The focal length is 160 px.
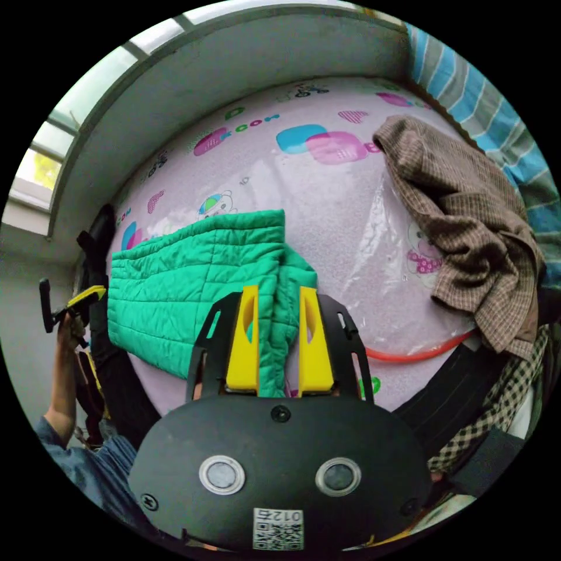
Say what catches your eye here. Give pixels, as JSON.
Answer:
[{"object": "orange cord", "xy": [417, 356]}, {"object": "brown shirt", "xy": [467, 234]}]

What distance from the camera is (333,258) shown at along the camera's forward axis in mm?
216

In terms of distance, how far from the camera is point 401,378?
0.575 feet

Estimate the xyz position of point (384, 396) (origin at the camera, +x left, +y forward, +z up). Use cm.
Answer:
(-15.8, 18.0, -16.4)

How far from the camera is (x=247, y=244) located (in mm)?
197

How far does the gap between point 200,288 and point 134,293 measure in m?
0.180

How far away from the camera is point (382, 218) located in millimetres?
203

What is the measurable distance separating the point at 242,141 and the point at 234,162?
0.075 m

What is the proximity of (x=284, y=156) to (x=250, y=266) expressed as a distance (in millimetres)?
235

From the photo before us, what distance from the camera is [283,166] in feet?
0.836

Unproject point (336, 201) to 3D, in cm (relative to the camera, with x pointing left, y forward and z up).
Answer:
(-8.9, 22.4, 12.9)

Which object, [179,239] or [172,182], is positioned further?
[172,182]

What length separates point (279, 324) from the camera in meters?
0.185

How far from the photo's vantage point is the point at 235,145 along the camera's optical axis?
296mm

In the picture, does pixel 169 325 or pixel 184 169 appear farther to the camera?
pixel 184 169

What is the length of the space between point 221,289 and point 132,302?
0.212m

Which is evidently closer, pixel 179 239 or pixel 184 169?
pixel 179 239

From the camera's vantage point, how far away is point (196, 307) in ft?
0.616
